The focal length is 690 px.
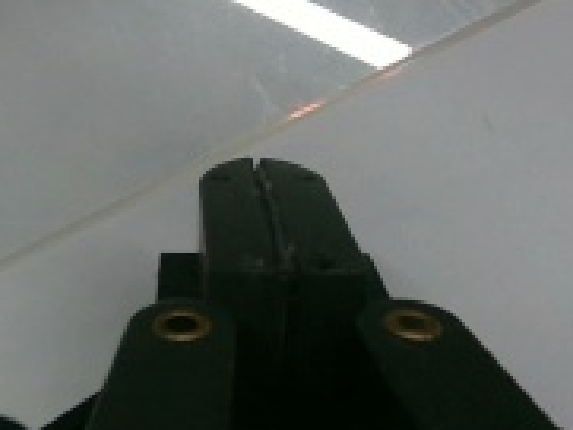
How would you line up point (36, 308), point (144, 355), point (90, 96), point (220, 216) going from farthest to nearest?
1. point (90, 96)
2. point (36, 308)
3. point (220, 216)
4. point (144, 355)

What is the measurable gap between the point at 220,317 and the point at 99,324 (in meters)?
0.055

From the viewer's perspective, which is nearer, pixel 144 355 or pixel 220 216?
pixel 144 355

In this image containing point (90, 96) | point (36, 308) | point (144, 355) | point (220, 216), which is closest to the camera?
point (144, 355)

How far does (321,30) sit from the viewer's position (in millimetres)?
158

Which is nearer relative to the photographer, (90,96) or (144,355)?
(144,355)

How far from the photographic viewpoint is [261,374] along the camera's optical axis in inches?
3.01

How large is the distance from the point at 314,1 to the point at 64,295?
90 millimetres

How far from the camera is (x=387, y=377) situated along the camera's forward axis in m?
0.066

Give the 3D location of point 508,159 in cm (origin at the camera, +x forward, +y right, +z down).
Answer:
(15.4, 4.7, -1.2)

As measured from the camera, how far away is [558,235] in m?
0.149

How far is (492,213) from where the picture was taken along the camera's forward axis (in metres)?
0.147

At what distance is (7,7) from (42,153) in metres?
0.038

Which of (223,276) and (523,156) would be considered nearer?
(223,276)

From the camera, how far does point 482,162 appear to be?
0.152 metres

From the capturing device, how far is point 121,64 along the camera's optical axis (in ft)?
0.465

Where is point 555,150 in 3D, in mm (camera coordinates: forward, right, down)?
(158, 58, -14)

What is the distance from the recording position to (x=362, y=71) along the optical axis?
0.156 metres

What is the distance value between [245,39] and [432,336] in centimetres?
9.8

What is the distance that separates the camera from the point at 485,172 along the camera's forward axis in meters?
0.151

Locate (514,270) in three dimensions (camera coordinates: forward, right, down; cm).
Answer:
(14.2, 4.4, 1.1)

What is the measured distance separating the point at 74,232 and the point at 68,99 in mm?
30

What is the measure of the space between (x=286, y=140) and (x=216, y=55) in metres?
0.025
